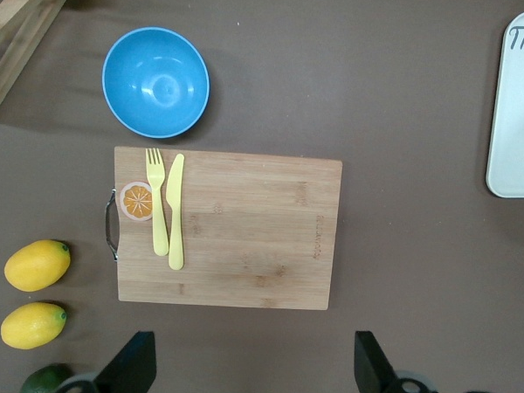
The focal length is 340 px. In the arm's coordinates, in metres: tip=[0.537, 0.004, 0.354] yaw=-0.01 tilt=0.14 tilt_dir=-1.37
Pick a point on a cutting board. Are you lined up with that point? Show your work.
Cutting board: pixel (259, 213)
Going straight down, the gripper lands at: (263, 201)
Error right in the image ≈ -0.006 m
Error up in the image ≈ -0.018 m
Image right, in the arm's axes = (cos(yaw), sin(yaw)) = (cos(-0.01), sin(-0.01)) = (1.000, -0.010)
Image up, in the arm's axes = (-sin(yaw), cos(yaw)) = (0.010, 1.000)
Move = error right × image right + error up × image up = -0.006 × (1.000, -0.010) + (-0.018) × (0.010, 1.000) = (-0.006, -0.018) m
Goal = tip + move = (0.537, 0.004) + (-0.006, -0.018) = (0.531, -0.014) m
Distance to move = √((-0.006)² + (-0.018)²) = 0.019 m
Lined up (within 0.02 m)? 0.019 < 0.02, so yes
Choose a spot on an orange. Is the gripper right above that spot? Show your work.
Orange: pixel (135, 197)
Going straight down, the gripper lands at: (263, 201)
Error right in the image ≈ -0.184 m
Error up in the image ≈ 0.011 m
Image right, in the arm's axes = (cos(yaw), sin(yaw)) = (cos(-0.01), sin(-0.01)) = (1.000, -0.010)
Image up, in the arm's axes = (-sin(yaw), cos(yaw)) = (0.010, 1.000)
Move = error right × image right + error up × image up = -0.184 × (1.000, -0.010) + 0.011 × (0.010, 1.000) = (-0.184, 0.013) m
Goal = tip + move = (0.537, 0.004) + (-0.184, 0.013) = (0.353, 0.017) m
Distance to move = √((-0.184)² + 0.013²) = 0.184 m
Lined up (within 0.02 m)? 0.184 ≥ 0.02, so no
